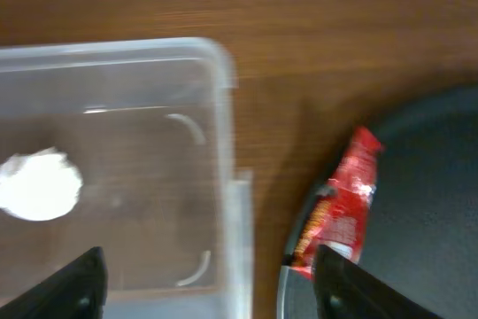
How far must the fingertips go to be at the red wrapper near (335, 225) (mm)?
158 millimetres
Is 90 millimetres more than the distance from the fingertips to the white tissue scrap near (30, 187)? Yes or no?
no
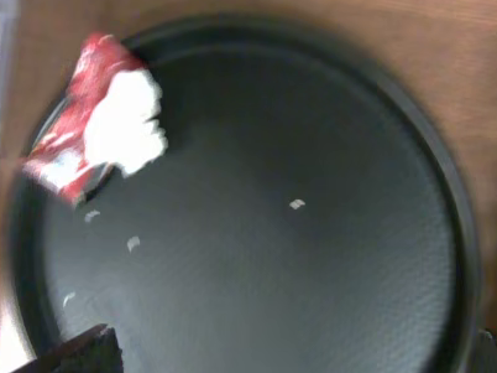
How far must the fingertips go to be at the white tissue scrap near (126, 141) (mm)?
238 millimetres
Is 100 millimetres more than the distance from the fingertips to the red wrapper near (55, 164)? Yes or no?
no
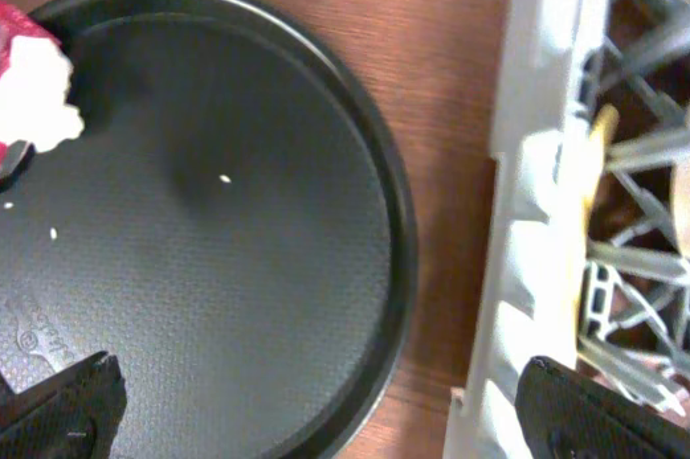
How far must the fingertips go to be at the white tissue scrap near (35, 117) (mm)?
282 millimetres
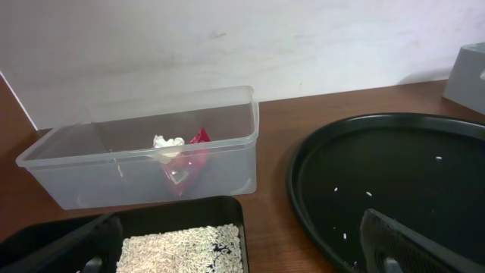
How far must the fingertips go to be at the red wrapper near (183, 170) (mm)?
227 millimetres
